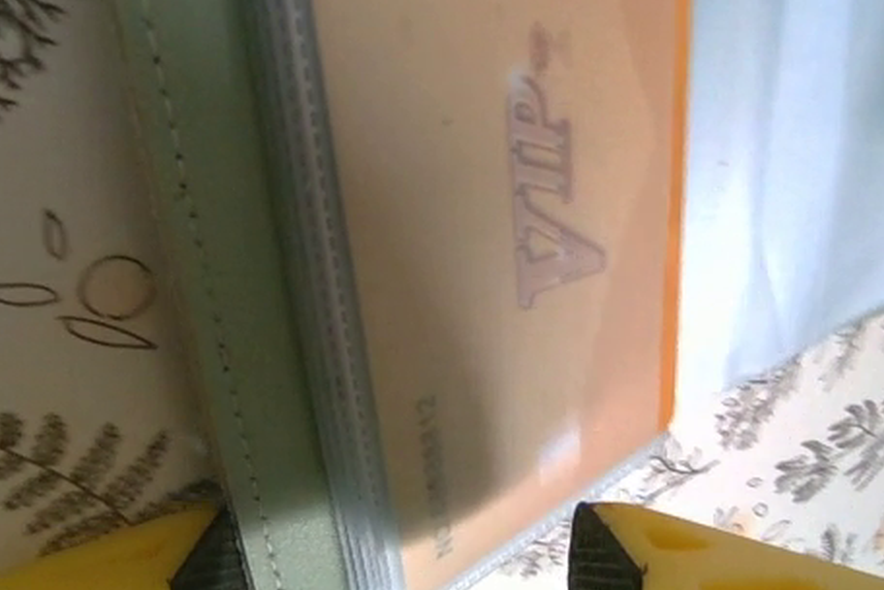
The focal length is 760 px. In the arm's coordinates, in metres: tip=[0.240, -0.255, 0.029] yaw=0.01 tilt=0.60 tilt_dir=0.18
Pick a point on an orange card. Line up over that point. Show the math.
Orange card: at (485, 183)
Going straight down, the gripper lands at: (408, 537)
Offset right in the picture ≈ 0.009 m
Offset up in the picture ≈ 0.044 m
Picture right, in the arm's axes = (cos(yaw), sin(yaw)) = (cos(0.01), sin(0.01)) = (1.000, 0.010)
Picture up, in the arm's axes = (-sin(yaw), cos(yaw)) = (-0.010, 1.000)
Move = offset right × picture right + offset up × picture up = 0.009 × (1.000, 0.010) + 0.044 × (-0.010, 1.000) = (0.009, 0.044) m
Goal = tip + move = (0.240, -0.255) + (0.009, 0.044) = (0.249, -0.211) m
Length of the move = √(0.009² + 0.044²) = 0.045 m
Lined up before the move (within 0.02 m)? 0.045 ≥ 0.02, so no
